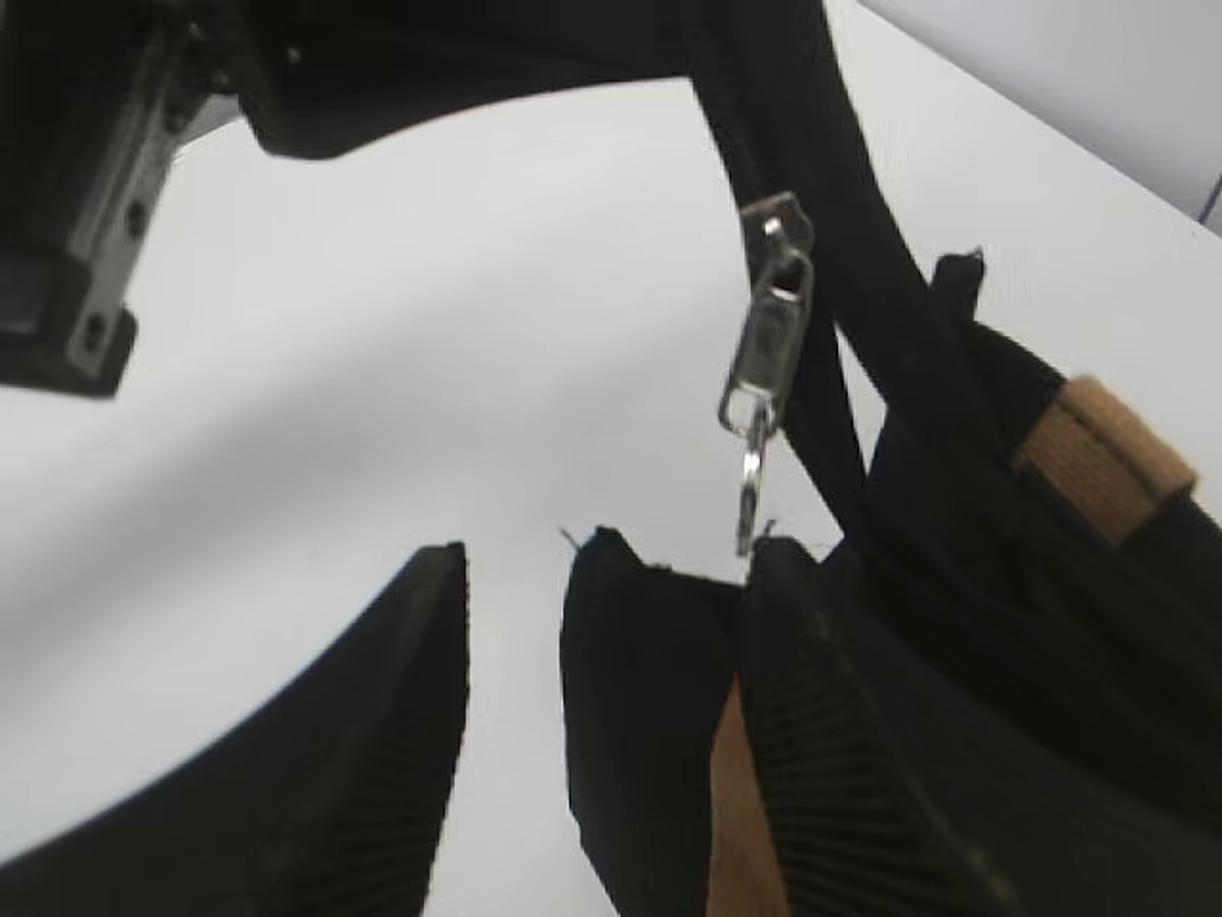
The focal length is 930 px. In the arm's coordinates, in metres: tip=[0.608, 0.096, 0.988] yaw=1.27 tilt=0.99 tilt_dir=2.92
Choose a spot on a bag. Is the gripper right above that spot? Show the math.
Bag: pixel (642, 728)
Going straight down, the gripper lands at: (646, 742)
Offset right in the picture ≈ 0.000 m
Offset up in the picture ≈ 0.003 m
Picture right, in the arm's axes = (cos(yaw), sin(yaw)) = (cos(1.27), sin(1.27)) = (0.296, 0.955)
Picture up, in the arm's axes = (-sin(yaw), cos(yaw)) = (-0.955, 0.296)
Move = offset right × picture right + offset up × picture up = 0.000 × (0.296, 0.955) + 0.003 × (-0.955, 0.296) = (-0.003, 0.001) m
Goal = tip + move = (0.608, 0.096) + (-0.003, 0.001) = (0.605, 0.097) m
Length of the move = √((-0.003)² + 0.001²) = 0.003 m
Lined up (within 0.02 m)? 0.003 < 0.02, so yes
